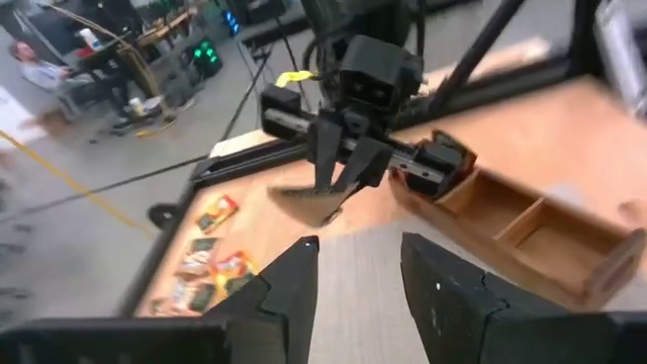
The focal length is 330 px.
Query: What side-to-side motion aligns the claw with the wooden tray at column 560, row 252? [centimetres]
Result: Approximately 21.9 cm to the right.
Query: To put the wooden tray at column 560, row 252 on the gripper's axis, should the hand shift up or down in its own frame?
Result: Move down.
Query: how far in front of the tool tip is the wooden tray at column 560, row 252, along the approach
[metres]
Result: About 0.181 m along the axis.
